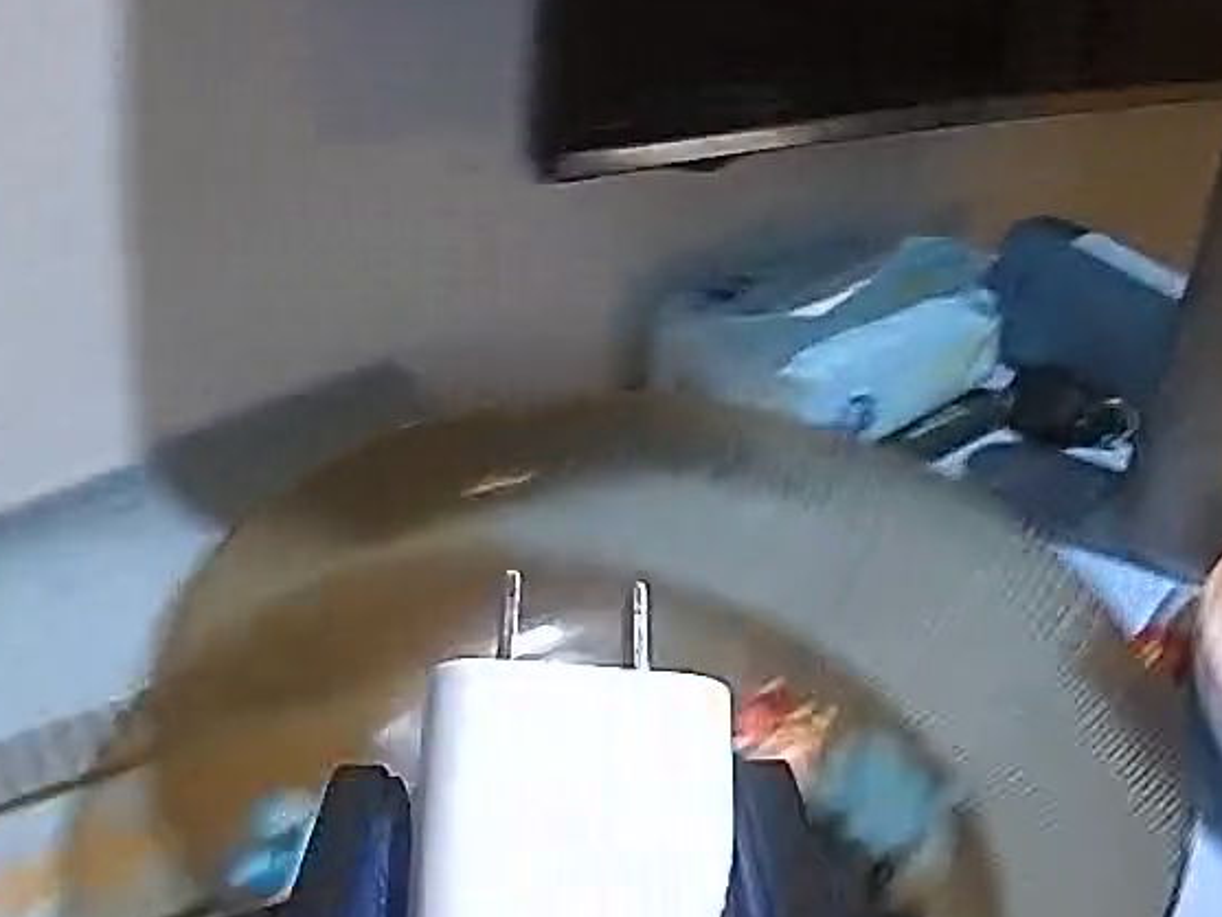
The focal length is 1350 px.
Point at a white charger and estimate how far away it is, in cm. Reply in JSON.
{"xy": [569, 836], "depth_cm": 10.1}
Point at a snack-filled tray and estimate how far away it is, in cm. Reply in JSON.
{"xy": [1095, 727], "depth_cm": 35.7}
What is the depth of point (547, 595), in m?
0.431
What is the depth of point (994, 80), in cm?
46.8
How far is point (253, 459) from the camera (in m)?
0.491
